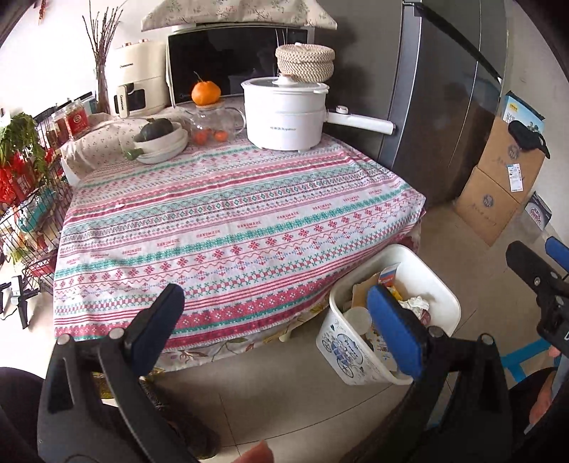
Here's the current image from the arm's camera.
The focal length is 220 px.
[request] Guess how far the spot at pixel <364, 121> is from the lens. (Unit: metres)
[reply] 0.524
[request] Compute the norm of the vector from the spot at pixel <293, 156> to the spot at pixel <410, 86>. (Unit: metres)
[reply] 0.397
[request] Who's closer to the camera, the spot at pixel <160, 323> or the spot at pixel <293, 156>?
[reply] spot at pixel <160, 323>
[request] 1.1 metres: is the spot at pixel <354, 43> farther than that from the camera?
[reply] no
[request] Camera-to-spot at pixel <410, 86> range in metres?
[reply] 0.420
[request] Camera-to-spot at pixel <178, 73> range in metres?
[reply] 0.495
[request] Need depth of the spot at pixel <212, 237> from the camera. (Unit: metres)
[reply] 0.347
